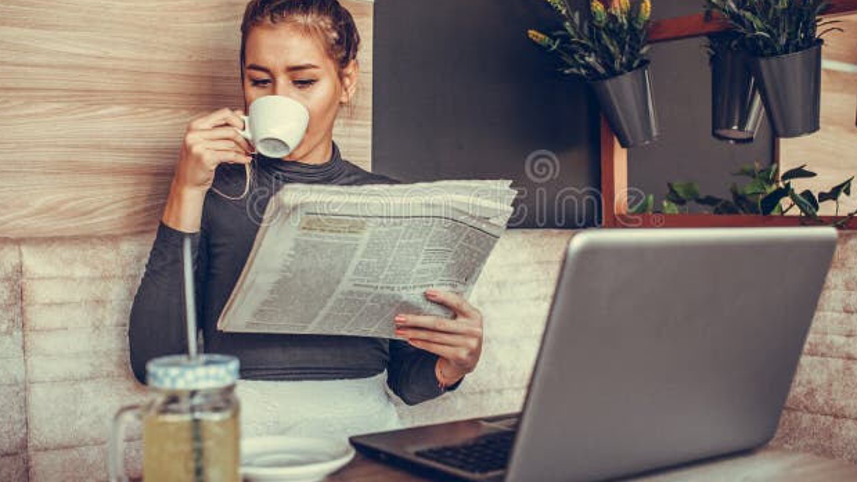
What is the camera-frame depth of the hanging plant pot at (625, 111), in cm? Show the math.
Opposite edges: (619, 74), (642, 145)
Real size across the line of sight ≈ 17.8 cm
Size in the image = sqrt((642 - 619)^2 + (145 - 74)^2) = 75 px
Focal length ≈ 910 px
Depth = focal length * real size / size in the image = 910 * 17.8 / 75 = 216.0 cm
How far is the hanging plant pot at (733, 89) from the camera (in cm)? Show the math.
Opposite edges: (730, 37), (733, 143)
Real size across the line of sight ≈ 23.6 cm
Size in the image = sqrt((733 - 730)^2 + (143 - 37)^2) = 106 px
Depth = focal length * real size / size in the image = 910 * 23.6 / 106 = 202.6 cm
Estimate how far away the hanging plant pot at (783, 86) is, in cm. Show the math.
Opposite edges: (787, 52), (787, 138)
Real size across the line of sight ≈ 17.7 cm
Size in the image = 138 - 52 = 86 px
Depth = focal length * real size / size in the image = 910 * 17.7 / 86 = 187.3 cm
